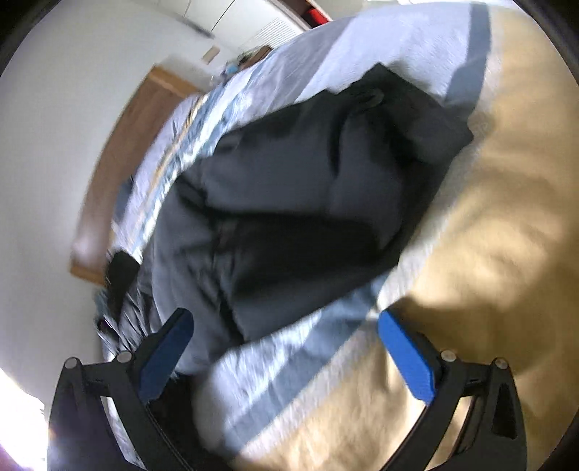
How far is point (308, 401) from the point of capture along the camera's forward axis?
4.36 inches

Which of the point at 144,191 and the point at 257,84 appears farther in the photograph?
the point at 144,191

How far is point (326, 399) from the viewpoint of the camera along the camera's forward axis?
105mm

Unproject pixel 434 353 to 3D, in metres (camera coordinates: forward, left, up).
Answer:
(0.064, -0.056, -0.041)

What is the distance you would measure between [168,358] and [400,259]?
12.1cm

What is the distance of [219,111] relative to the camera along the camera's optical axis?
521 millimetres

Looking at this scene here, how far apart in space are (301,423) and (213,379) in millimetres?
103

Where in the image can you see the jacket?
(308,202)

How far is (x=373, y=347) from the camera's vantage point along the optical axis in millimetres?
100

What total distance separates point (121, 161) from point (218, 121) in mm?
1335

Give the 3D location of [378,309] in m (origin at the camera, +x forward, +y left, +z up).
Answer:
(0.106, -0.048, -0.034)

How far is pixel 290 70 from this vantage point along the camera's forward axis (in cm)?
26.2

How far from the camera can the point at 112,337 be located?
1.284 feet

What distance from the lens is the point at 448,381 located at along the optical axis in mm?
47

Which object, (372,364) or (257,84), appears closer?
(372,364)

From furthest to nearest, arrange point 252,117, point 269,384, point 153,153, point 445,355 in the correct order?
point 153,153
point 252,117
point 269,384
point 445,355

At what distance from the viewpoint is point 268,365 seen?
0.14 meters

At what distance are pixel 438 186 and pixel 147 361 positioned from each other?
155 millimetres
